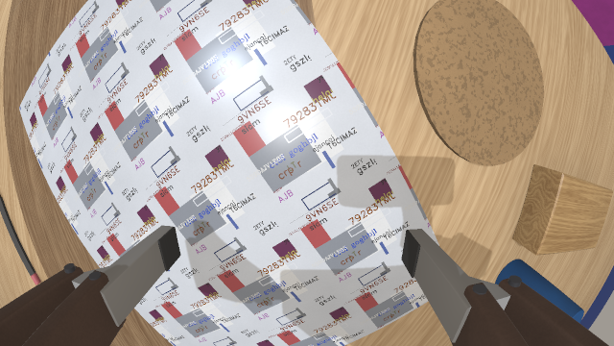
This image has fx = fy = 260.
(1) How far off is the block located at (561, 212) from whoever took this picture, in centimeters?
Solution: 10.4 cm
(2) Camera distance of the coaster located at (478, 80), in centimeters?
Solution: 11.1 cm
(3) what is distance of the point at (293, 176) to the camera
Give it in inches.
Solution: 4.9 in
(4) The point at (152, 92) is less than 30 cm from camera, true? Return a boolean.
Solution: true
